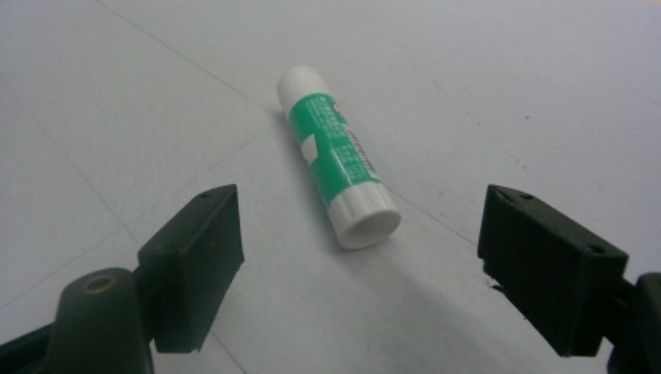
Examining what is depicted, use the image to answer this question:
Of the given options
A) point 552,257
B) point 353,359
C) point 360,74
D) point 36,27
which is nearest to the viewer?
point 552,257

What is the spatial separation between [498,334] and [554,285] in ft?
0.196

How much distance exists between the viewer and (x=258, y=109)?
19.3 cm

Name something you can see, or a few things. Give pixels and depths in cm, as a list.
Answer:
- glue stick [337,165]: 13.5 cm

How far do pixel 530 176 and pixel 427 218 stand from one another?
0.060 metres

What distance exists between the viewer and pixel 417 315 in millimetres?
124

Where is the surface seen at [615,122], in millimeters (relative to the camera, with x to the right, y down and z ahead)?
(159, -36, 187)

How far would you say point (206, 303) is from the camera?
7.5cm

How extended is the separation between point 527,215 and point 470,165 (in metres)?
0.094

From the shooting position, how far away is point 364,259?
13.8 cm

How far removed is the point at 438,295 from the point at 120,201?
144mm

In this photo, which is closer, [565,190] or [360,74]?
[565,190]

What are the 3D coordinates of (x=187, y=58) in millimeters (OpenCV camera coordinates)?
(-95, -86, 225)

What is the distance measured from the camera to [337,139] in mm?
142

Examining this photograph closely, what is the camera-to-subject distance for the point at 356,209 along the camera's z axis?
0.406ft

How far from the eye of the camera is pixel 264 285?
0.430 ft

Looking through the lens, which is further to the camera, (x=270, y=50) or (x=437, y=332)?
(x=270, y=50)

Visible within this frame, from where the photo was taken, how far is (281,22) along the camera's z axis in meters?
0.255
